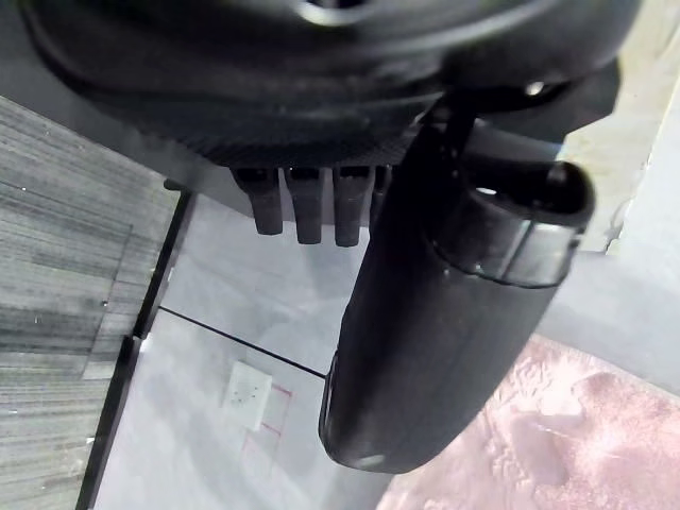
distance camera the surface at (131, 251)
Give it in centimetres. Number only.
70.7

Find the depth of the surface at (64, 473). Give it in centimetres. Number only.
66.0

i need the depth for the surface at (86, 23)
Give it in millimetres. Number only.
40

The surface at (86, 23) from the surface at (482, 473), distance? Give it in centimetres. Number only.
35.0

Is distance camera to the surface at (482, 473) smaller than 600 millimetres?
yep

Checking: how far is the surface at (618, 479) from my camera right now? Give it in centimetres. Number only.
23.0

